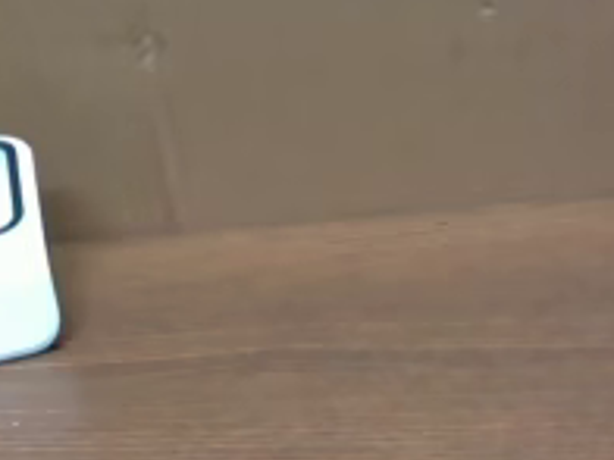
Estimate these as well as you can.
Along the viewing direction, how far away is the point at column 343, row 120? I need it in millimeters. Around 613mm.
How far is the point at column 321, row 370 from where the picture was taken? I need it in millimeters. Around 481mm.
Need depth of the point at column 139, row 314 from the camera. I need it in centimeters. Around 55.2cm.
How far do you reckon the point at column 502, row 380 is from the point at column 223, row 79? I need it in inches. Around 10.0in.
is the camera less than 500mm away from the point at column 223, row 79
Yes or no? No.
